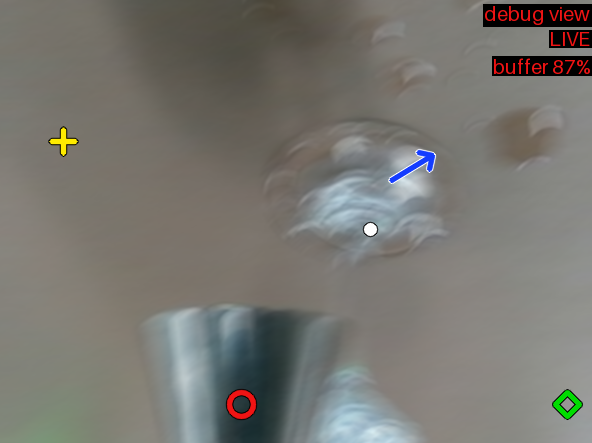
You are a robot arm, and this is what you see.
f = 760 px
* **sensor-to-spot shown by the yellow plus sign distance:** 0.304 m
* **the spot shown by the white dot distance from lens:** 0.303 m
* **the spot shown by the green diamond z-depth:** 0.380 m
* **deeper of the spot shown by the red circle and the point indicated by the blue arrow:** The point indicated by the blue arrow
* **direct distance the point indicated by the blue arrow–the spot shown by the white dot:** 0.042 m
